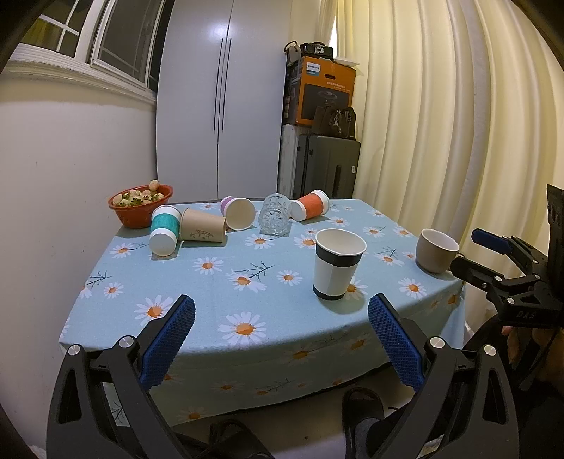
Taking x as the pixel column, increasing rightward, which object would argmin over x return: the brown paper cup located at 198,225 or the tan mug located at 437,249?
the brown paper cup
If a scanner read the photo column by column starting from the right, which would it reach first: the teal-banded cup located at 165,219 or the tan mug?
the tan mug
To move the teal-banded cup located at 165,219 closer to the middle of the picture, which way would it have to go, left or right?
right
